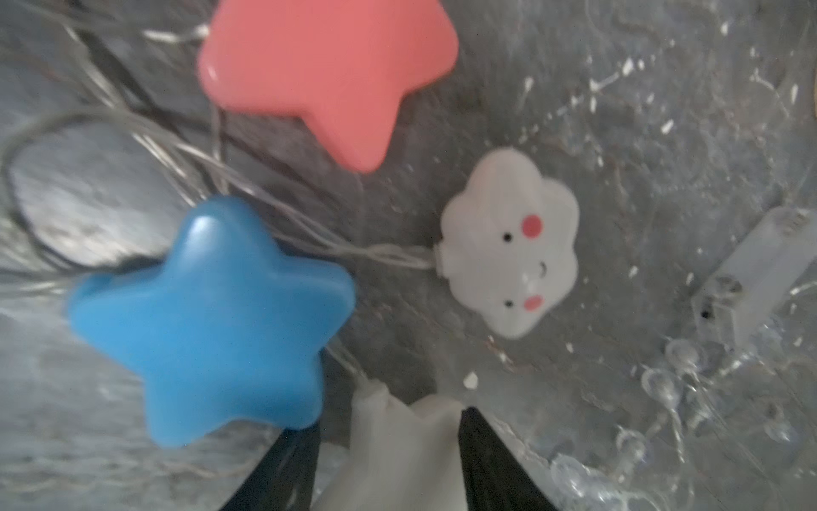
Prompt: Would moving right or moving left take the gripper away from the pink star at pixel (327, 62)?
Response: right

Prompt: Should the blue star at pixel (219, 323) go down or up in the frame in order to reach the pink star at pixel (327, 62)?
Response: up

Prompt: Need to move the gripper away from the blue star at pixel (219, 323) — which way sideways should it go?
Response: right

